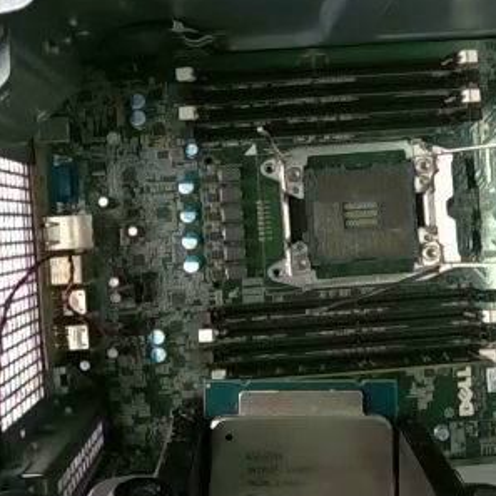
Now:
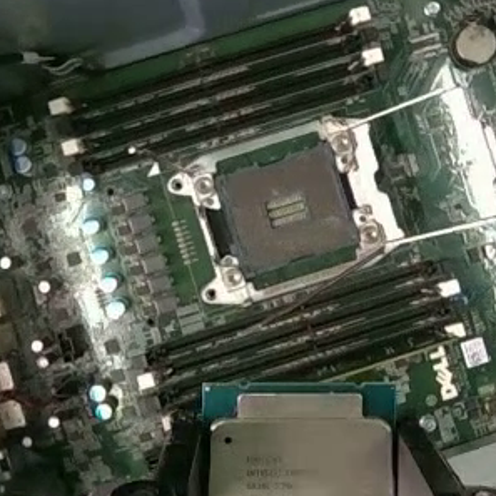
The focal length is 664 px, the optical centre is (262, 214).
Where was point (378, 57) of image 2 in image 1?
[475, 97]
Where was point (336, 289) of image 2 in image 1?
[388, 294]
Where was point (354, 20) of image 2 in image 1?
[462, 60]
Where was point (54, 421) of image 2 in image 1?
[113, 352]
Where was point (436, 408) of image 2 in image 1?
[452, 421]
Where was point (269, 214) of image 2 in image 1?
[344, 214]
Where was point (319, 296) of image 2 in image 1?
[372, 297]
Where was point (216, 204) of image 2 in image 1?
[300, 194]
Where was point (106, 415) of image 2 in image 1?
[160, 357]
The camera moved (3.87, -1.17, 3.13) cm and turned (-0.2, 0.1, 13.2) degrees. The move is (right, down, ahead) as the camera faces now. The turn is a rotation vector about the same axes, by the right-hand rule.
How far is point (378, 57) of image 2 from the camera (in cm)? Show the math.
In image 1: (475, 97)
Lens distortion: small
Without the rotation = (475, 97) rotated by (0.2, -0.1, -13.2) degrees = (441, 49)
Disparity in x = 441 - 378 = 63 px
Pixels from centre = 441 - 262 = 179 px
Depth = (focal length * move right - pixels from centre * move ahead) / disparity = (664 * 3.87 - 179 * 3.13) / 63 = (2569.68 - 560.27) / 63 = 2009.41 / 63 = 31.9 cm
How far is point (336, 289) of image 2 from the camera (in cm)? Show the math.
In image 1: (388, 294)
Lens distortion: small
Without the rotation = (388, 294) rotated by (0.2, -0.1, -13.2) degrees = (401, 261)
Disparity in x = 401 - 336 = 65 px
Pixels from centre = 401 - 262 = 139 px
Depth = (focal length * move right - pixels from centre * move ahead) / disparity = (664 * 3.87 - 139 * 3.13) / 65 = (2569.68 - 435.07) / 65 = 2134.61 / 65 = 32.8 cm
